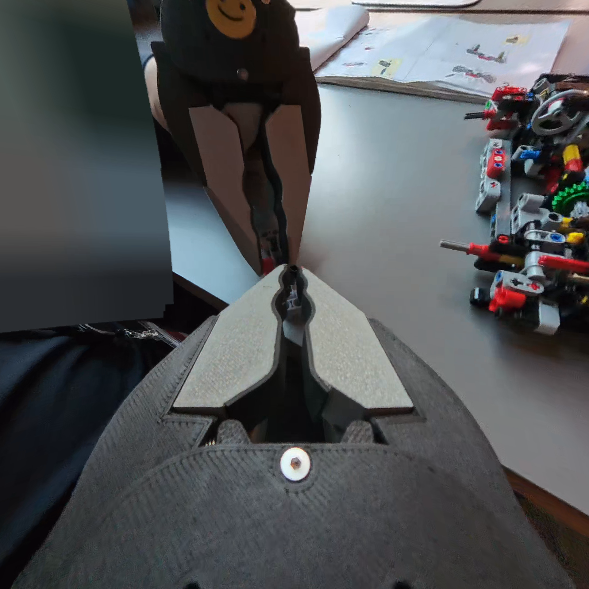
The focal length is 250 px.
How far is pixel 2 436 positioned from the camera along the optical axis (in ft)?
0.44

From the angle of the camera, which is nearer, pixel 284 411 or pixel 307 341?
pixel 307 341

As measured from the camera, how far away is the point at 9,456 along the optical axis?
0.13m

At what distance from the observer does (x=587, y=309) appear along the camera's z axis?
116mm

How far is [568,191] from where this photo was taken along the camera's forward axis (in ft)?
0.48

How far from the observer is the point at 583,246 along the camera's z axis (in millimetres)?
126

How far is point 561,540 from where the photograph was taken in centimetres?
8.7

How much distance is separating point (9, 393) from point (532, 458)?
0.897ft

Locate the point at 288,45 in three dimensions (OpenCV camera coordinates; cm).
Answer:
(-0.4, -14.3, 14.2)

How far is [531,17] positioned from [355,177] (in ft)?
1.38

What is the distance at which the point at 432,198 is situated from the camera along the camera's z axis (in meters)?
0.20

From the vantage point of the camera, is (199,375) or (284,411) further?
(284,411)

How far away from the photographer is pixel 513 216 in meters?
0.16

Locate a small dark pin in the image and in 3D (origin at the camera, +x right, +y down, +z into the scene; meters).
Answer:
(292, 274), at (-0.001, -0.011, 0.138)

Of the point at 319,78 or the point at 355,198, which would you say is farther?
the point at 319,78

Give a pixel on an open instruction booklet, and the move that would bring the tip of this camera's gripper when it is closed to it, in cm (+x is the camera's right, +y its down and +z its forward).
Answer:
[446,54], offset (18.3, -27.5, 14.5)

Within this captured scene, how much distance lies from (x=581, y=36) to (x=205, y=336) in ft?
1.79

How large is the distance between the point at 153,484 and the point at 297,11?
76.7cm

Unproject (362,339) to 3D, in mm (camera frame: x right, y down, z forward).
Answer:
(24, 16, 86)
